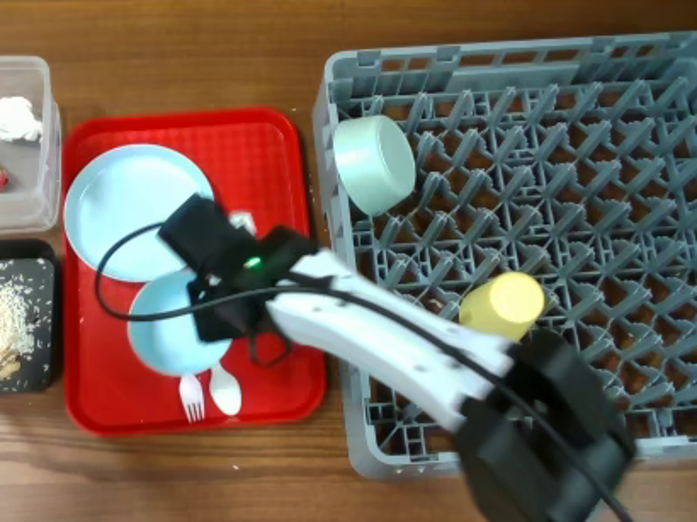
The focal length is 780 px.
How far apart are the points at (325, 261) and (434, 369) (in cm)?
13.1
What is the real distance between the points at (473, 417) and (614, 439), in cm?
10.4
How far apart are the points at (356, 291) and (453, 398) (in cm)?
11.3
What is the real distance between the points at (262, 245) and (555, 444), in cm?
25.7
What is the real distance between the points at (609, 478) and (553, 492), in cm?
4.6
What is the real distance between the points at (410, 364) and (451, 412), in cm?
4.3
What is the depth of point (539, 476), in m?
0.45
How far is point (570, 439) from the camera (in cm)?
47.9
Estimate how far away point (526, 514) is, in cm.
45.2
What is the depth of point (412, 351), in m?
0.50
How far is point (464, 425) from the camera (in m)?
0.45
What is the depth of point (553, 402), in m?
0.50
